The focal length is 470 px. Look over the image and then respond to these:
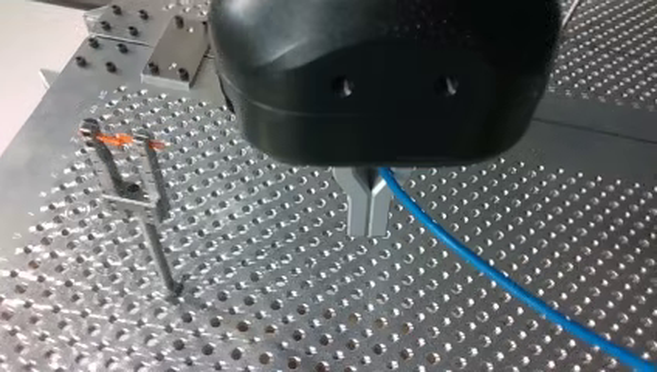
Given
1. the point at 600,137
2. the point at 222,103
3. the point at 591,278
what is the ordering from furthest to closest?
the point at 600,137, the point at 222,103, the point at 591,278

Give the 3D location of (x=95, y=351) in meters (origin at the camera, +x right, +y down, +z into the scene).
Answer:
(-0.161, 0.102, 0.320)

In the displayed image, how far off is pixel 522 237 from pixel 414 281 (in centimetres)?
11.5

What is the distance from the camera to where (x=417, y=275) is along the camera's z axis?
38.4 centimetres

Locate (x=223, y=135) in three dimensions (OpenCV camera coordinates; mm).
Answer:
(-104, -62, 446)

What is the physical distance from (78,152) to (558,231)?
0.431m

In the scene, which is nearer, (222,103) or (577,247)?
(577,247)

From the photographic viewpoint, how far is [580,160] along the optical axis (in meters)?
0.484

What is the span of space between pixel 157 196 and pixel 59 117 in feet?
0.821

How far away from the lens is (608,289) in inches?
15.75

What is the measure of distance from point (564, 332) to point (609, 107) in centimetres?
29.8

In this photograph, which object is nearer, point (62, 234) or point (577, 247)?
point (62, 234)

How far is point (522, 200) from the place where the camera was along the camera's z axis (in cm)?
44.3

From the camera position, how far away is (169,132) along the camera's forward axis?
0.437 m

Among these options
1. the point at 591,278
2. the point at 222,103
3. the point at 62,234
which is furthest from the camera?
the point at 222,103

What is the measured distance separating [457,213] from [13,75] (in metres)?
0.469

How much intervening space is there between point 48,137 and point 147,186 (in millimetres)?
236

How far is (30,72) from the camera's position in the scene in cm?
49.1

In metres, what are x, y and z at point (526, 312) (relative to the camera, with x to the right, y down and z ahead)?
(0.154, 0.089, 0.378)

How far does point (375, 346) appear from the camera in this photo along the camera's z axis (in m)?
0.350

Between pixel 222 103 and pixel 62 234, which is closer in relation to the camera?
pixel 62 234

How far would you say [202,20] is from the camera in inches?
20.88

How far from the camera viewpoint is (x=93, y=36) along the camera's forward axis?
0.496m
